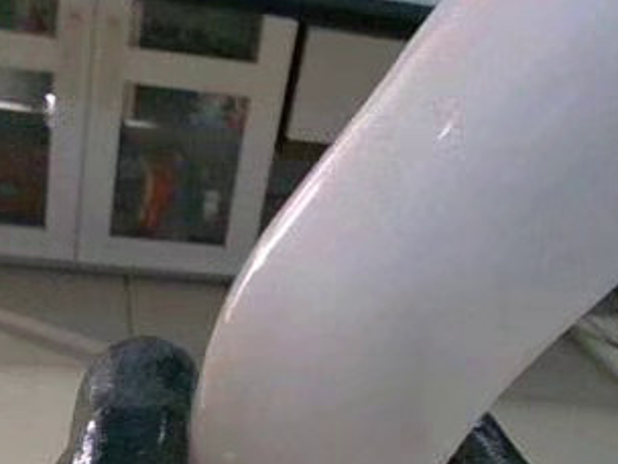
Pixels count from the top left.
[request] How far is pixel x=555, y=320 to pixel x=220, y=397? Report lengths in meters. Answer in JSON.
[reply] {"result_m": 0.027}
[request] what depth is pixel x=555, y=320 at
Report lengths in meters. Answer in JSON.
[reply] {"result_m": 0.066}
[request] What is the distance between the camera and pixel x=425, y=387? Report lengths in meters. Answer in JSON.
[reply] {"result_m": 0.061}
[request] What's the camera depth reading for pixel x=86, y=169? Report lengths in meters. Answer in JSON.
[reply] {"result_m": 1.389}
